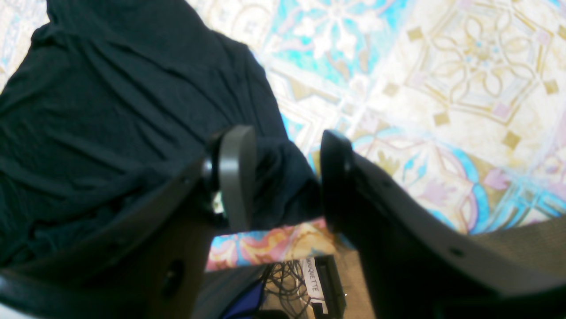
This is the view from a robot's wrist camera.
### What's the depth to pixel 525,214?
About 12.7 centimetres

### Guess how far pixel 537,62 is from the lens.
About 12.4 centimetres

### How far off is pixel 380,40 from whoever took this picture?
About 15.2 centimetres

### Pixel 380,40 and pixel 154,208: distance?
About 15.6 centimetres

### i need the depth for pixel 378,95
About 15.3 centimetres

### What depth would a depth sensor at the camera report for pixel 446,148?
About 14.0 centimetres

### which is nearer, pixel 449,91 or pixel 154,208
Pixel 154,208

